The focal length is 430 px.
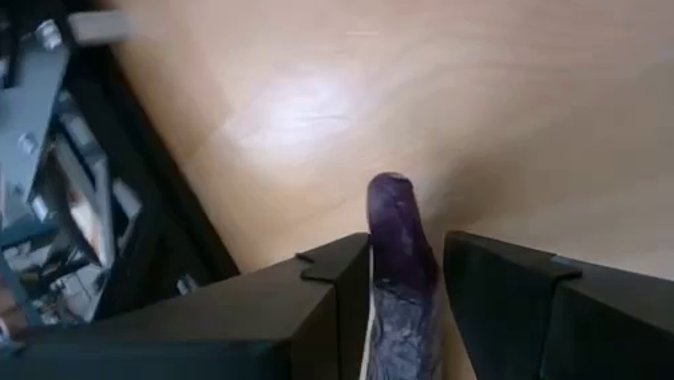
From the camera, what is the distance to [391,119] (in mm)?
139

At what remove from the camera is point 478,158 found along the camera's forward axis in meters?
0.121

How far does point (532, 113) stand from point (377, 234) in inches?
1.94

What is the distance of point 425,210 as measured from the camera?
0.139m

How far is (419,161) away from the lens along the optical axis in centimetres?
13.6

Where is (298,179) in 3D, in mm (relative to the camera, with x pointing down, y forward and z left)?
(-4, 179, 15)

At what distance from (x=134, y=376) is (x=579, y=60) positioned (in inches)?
3.98

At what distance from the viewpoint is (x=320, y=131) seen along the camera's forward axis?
0.531 ft

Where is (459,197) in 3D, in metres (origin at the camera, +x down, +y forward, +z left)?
(0.002, 0.129, -0.037)

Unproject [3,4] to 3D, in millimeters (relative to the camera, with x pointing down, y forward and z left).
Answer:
(-79, 189, 142)

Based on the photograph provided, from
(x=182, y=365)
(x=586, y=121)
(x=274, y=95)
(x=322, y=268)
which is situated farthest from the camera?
(x=274, y=95)

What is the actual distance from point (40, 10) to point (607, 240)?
221 mm

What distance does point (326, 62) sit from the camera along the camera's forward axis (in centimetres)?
14.9

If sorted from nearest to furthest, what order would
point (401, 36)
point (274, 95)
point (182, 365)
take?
point (182, 365)
point (401, 36)
point (274, 95)

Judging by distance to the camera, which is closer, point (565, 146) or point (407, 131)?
point (565, 146)

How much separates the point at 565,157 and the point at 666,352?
7.0 cm

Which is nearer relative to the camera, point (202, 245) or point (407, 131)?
point (407, 131)

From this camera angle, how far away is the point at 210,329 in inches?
1.75

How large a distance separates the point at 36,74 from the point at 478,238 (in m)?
0.203

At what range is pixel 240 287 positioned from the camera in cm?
6.4

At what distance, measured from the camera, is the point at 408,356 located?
0.108 metres

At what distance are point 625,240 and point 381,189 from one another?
6.0cm

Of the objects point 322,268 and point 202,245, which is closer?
point 322,268
